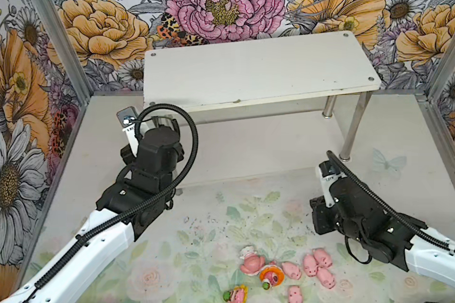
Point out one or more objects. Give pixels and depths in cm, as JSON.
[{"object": "pink white hooded toy figure", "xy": [252, 264], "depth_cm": 84.0}, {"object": "pink toy on orange donut", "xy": [270, 276], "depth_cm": 81.4}, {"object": "pink toy with yellow flower", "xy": [236, 297], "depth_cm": 77.3}]
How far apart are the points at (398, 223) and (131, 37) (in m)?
0.888
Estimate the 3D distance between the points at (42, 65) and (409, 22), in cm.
105.7
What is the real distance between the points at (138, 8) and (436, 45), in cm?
91.2
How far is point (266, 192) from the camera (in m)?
0.990
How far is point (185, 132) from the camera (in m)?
1.044
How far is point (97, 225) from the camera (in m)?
0.502
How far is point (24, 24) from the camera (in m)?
0.920
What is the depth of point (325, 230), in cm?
75.0
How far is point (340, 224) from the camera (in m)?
0.701
